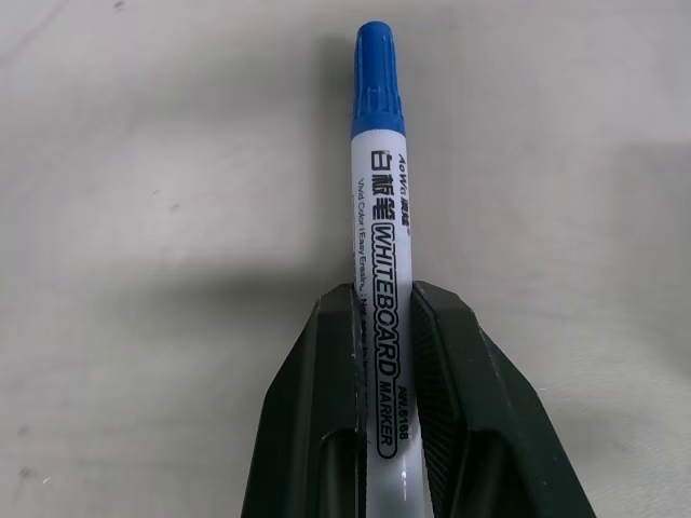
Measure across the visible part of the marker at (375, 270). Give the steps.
Physical size ≈ 1.2 cm
Edge pixels: (356, 271), (411, 269)
Apparent size = √((411 - 356)² + (271 - 269)²) = 55 px
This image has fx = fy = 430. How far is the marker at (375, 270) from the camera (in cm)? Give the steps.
Distance from the camera = focal length × physical size / apparent size = 430 × 1.2 / 55 = 9.4 cm
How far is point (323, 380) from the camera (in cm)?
6.4
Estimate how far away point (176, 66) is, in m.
0.117
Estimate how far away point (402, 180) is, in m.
0.097
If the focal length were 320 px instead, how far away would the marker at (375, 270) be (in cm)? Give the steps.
Distance from the camera = focal length × physical size / apparent size = 320 × 1.2 / 55 = 7.0 cm
